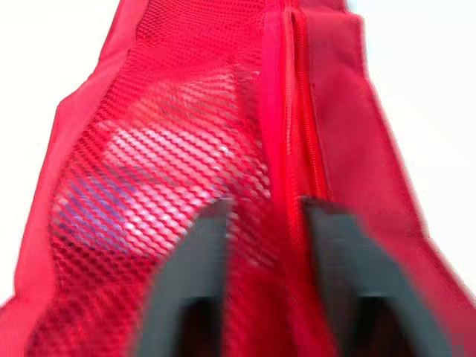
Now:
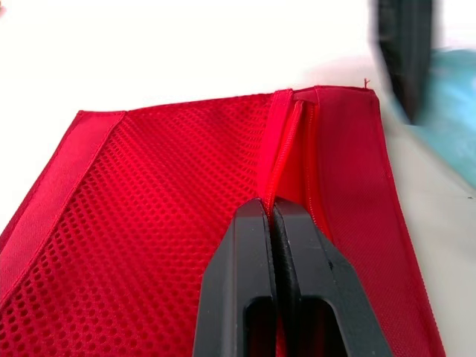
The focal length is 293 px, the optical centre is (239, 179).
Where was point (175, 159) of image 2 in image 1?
out of view
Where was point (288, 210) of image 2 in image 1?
on the gripper
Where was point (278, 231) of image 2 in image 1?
on the gripper
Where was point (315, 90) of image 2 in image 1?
out of view
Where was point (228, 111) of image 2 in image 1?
out of view
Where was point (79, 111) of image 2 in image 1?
out of view
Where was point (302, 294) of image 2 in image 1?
on the gripper
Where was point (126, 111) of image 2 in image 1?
out of view
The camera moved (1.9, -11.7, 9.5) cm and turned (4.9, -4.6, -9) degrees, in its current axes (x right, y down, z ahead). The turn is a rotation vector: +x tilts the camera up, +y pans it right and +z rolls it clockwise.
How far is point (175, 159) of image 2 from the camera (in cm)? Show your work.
Same point in image 1: out of view, so can't triangulate
Estimated depth ≈ 14.2 cm
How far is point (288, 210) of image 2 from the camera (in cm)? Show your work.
Same point in image 1: it moves with the camera, so can't triangulate
Estimated depth ≈ 7.9 cm
